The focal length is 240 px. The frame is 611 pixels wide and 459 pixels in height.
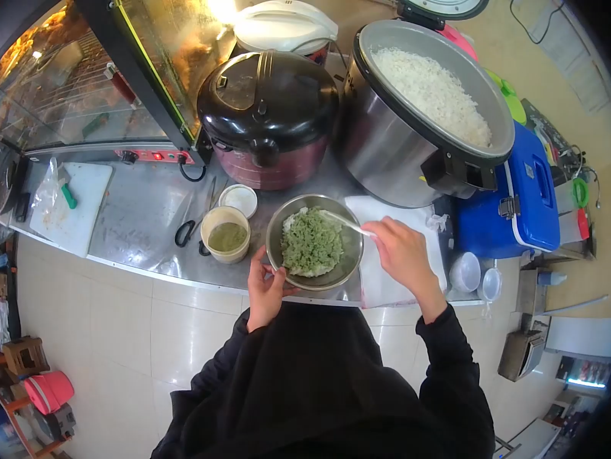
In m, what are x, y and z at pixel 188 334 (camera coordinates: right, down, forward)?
(-0.820, 0.761, 1.427)

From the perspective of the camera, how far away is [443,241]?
58.4cm

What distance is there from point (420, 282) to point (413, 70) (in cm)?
49.7

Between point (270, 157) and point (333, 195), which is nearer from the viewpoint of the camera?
point (270, 157)

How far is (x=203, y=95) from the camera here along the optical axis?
1.157 ft

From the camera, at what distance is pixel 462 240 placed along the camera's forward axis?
55.8 centimetres

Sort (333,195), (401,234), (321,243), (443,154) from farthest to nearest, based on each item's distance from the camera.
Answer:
(333,195) > (321,243) > (401,234) > (443,154)

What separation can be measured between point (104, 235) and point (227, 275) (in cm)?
38.3

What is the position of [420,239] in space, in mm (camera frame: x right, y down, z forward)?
(186, 16, 350)

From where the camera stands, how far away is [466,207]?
0.52 metres

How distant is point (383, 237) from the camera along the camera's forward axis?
0.35 m

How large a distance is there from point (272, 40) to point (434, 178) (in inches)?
19.90

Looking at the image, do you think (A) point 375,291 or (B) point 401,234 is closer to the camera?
(B) point 401,234

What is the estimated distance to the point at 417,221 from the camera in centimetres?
59.1

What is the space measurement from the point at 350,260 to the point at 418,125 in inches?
11.98

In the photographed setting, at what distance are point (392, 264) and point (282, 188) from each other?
33.2 centimetres

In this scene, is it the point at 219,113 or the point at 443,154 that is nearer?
the point at 443,154

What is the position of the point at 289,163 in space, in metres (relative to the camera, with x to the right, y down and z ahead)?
(-0.032, -0.139, 0.487)

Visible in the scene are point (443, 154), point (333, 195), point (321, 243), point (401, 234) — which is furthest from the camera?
point (333, 195)

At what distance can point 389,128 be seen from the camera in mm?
412

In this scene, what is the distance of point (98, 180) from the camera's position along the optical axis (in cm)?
48.9

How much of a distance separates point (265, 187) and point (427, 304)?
0.43m

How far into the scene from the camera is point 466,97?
0.41 meters
